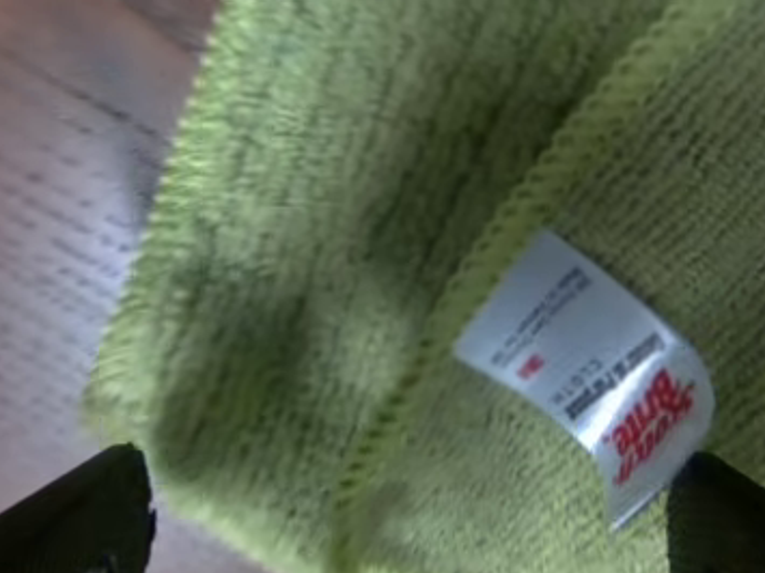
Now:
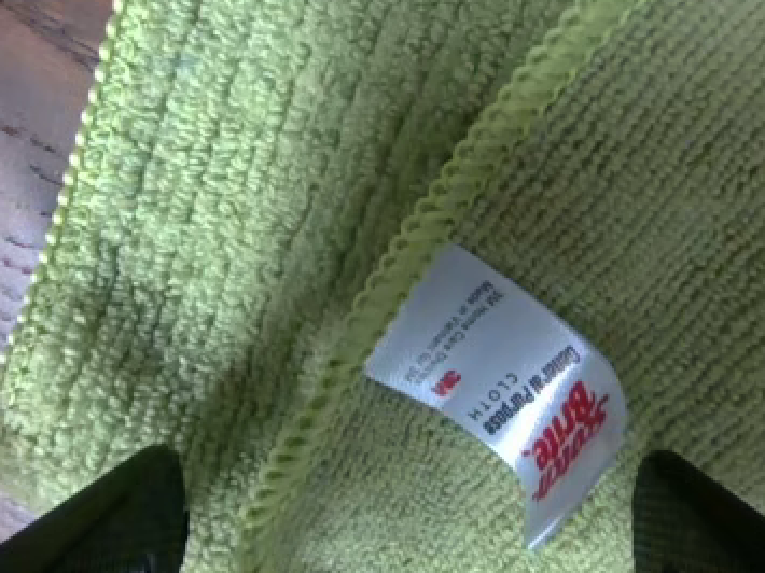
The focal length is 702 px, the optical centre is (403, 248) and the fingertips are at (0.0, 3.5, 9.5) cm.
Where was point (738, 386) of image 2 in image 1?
out of view
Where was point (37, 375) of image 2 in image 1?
[138, 347]
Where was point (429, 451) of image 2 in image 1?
[509, 434]
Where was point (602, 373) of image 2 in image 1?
[688, 361]
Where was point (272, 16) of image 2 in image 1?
[375, 7]
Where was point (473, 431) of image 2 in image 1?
[554, 416]
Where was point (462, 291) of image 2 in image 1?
[551, 277]
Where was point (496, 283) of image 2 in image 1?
[586, 270]
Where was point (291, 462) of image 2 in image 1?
[381, 437]
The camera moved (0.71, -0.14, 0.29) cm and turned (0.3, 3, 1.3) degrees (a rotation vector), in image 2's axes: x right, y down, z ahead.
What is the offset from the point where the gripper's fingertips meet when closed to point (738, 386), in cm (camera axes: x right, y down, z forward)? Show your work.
In image 1: out of view, so can't triangulate
Estimated depth ≈ 9.5 cm
Right of the camera = (x - centre x) × depth / focal length = (738 - 403) × 9.5 / 702 = 4.5 cm
Down from the camera = (y - centre y) × depth / focal length = (386 - 248) × 9.5 / 702 = 1.9 cm
Offset = (right, down, depth) - fingertips = (4.5, 1.9, 9.5) - (0.0, 3.5, 9.5) = (4.5, -1.6, 0.0) cm
If I closed now, would that point be between the fingertips? maybe
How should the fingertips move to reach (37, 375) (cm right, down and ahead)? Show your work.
In image 1: (138, 347)
Lens distortion: small
Without the rotation = (138, 347) rotated by (-0.3, -3, -1.3) degrees = (97, 359)
Parallax in x = 97 - 37 = 60 px
Pixels from centre = 97 - 403 = -306 px
Depth = (focal length × move right - pixels from centre × move ahead) / parallax = (702 × 0.71 - (-306) × 0.29) / 60 = (498.42 - (-88.74)) / 60 = 587.16 / 60 = 9.8 cm
Right of the camera = (x - centre x) × depth / focal length = (37 - 403) × 9.8 / 702 = -5.1 cm
Down from the camera = (y - centre y) × depth / focal length = (375 - 248) × 9.8 / 702 = 1.8 cm
Offset = (right, down, depth) - fingertips = (-5.1, 1.8, 9.8) - (0.0, 3.5, 9.5) = (-5.1, -1.7, 0.3) cm
If I closed now, would that point be between the fingertips? no
